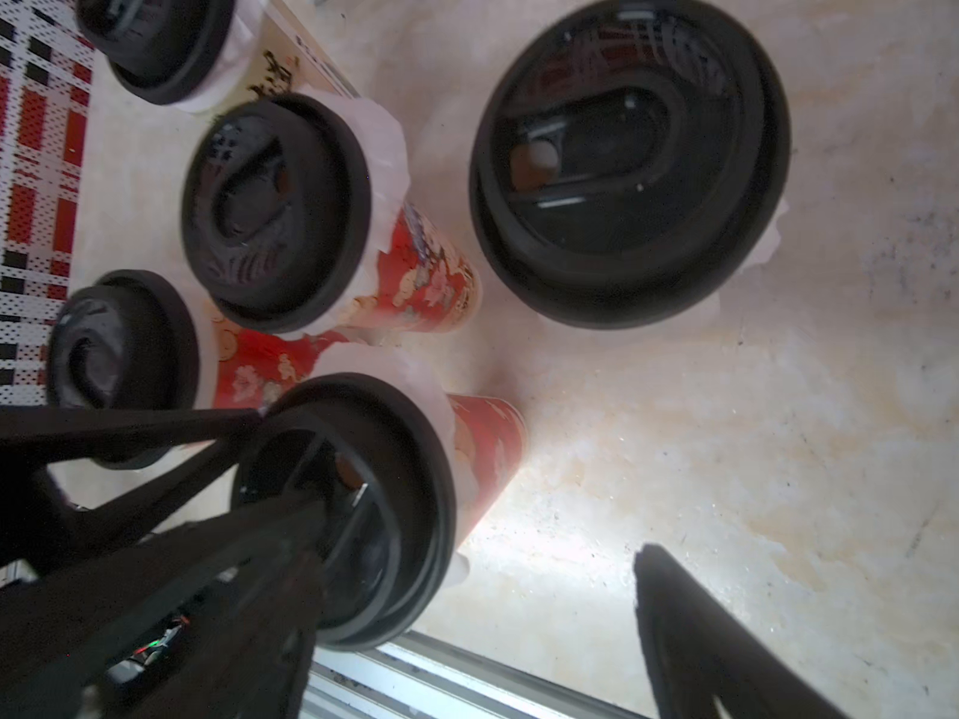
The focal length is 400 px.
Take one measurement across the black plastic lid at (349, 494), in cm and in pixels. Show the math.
Real span ≈ 8.7 cm
Opposite edges: (286, 393), (422, 610)
Apparent span = √((422 - 286)² + (610 - 393)²) = 256 px
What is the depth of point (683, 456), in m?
0.260
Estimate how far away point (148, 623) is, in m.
0.089
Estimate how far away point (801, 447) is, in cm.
24.0
